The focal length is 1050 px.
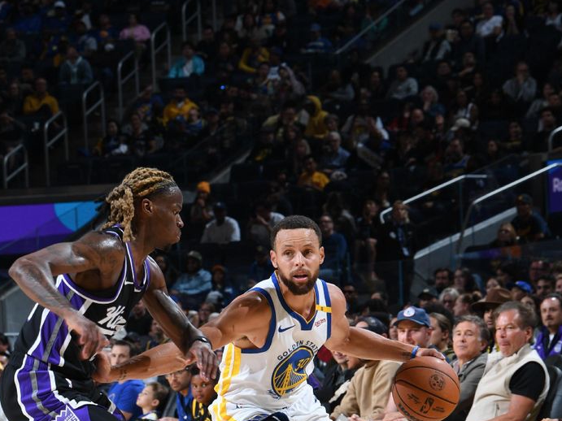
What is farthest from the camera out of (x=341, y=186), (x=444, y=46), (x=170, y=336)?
(x=444, y=46)

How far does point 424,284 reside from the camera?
39.6ft

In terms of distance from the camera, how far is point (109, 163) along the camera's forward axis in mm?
17253

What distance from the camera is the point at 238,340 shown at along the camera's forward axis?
5702mm

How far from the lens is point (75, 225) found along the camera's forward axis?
15238mm

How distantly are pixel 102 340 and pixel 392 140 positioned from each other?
11988mm

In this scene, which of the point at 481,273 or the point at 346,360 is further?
the point at 481,273

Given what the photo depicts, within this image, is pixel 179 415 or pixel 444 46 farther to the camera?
pixel 444 46

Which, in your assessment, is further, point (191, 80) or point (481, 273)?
point (191, 80)

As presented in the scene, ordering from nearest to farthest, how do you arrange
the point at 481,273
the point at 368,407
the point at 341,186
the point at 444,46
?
the point at 368,407
the point at 481,273
the point at 341,186
the point at 444,46

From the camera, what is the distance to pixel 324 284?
19.6 feet

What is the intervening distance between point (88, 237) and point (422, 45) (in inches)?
607

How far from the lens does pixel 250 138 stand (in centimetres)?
1726

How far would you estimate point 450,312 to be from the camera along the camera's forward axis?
30.9 ft

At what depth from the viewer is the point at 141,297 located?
17.2 feet

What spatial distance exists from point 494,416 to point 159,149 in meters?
10.9

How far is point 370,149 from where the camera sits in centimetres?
1570

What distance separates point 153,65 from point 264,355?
50.0ft

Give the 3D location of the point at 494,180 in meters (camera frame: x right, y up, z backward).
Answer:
(2.73, 0.38, -13.45)

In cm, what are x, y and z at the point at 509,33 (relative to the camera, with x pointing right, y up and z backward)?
(371, 287, -1707)

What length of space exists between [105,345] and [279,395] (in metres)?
1.60

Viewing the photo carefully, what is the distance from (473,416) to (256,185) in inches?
328

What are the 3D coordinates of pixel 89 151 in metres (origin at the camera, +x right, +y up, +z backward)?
(-3.46, 1.06, -18.94)
